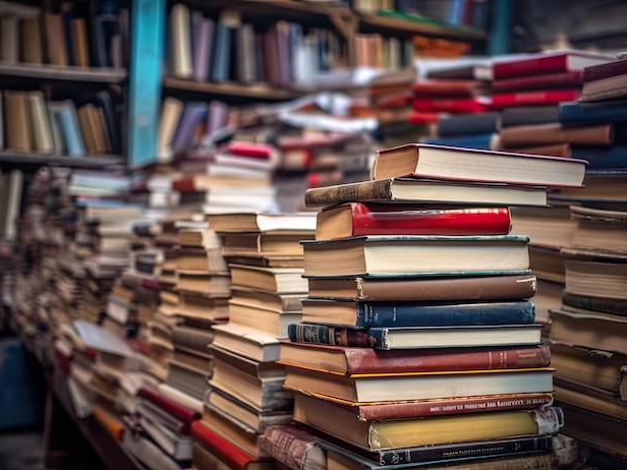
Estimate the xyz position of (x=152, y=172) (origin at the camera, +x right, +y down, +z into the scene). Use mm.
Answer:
(-520, -202, 2921)

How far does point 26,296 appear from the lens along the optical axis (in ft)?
13.6

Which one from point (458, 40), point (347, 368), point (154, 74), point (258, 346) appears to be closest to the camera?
point (347, 368)

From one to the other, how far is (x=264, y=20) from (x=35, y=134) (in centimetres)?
131

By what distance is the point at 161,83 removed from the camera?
4.32 m

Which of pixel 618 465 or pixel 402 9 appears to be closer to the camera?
pixel 618 465

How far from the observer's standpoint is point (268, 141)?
310cm

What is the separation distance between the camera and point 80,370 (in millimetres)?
2499

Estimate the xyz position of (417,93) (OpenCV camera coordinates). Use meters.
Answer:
(0.27, -0.37, 2.38)

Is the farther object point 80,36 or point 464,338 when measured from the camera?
point 80,36

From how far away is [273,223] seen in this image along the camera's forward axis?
1.42 m

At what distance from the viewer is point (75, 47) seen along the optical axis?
4331 mm

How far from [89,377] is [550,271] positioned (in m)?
1.43

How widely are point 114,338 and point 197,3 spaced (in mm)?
2563

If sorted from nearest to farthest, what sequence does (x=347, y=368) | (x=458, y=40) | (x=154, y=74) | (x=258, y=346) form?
(x=347, y=368)
(x=258, y=346)
(x=154, y=74)
(x=458, y=40)

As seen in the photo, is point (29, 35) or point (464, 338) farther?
point (29, 35)

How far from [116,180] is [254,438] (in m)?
2.13

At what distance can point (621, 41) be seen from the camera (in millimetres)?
4512

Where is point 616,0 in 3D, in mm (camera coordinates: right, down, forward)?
(1520, -1177, 4543)

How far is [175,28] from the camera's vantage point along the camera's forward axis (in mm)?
4306

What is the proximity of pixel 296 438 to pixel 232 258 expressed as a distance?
0.44 metres

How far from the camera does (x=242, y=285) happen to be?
1.48 meters

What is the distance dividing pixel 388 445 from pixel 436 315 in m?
0.16
